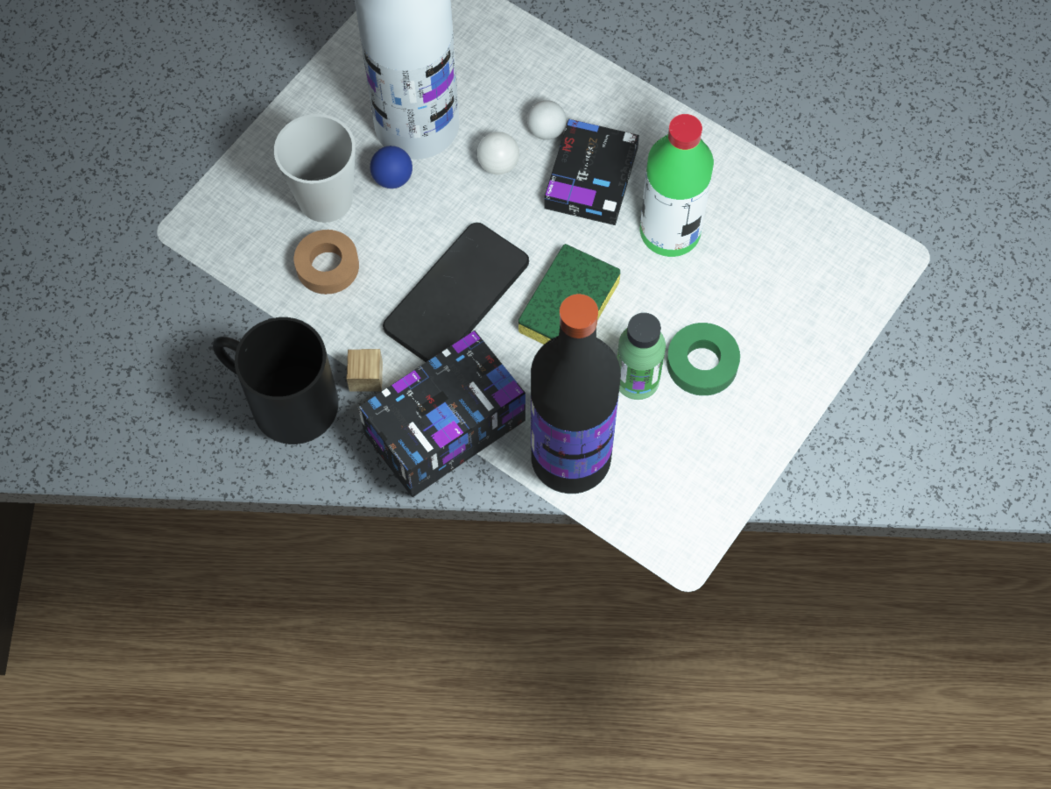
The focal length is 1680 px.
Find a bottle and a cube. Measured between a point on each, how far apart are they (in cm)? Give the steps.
Bottle: at (676, 188), depth ≈ 154.6 cm
Cube: at (364, 370), depth ≈ 158.0 cm
Gap in the image plane ≈ 33.5 cm
Depth gap = 158.0 - 154.6 = 3.4 cm
Total distance = sqrt(gap in the image plane^2 + depth gap^2) = sqrt(33.5^2 + 3.4^2) = 33.7 cm
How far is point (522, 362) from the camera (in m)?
1.62
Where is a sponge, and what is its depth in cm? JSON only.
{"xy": [563, 283], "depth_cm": 162.2}
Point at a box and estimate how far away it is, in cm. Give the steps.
Pixel: (443, 413)
Edges: (380, 455), (507, 369)
Apparent size = sqrt((507 - 380)^2 + (455 - 369)^2) = 153 px
True size ≈ 14.1 cm
Distance from the camera = focal length * true size / apparent size = 1680 * 14.1 / 153 = 154.8 cm
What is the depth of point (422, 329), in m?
1.62
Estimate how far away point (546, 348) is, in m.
1.39
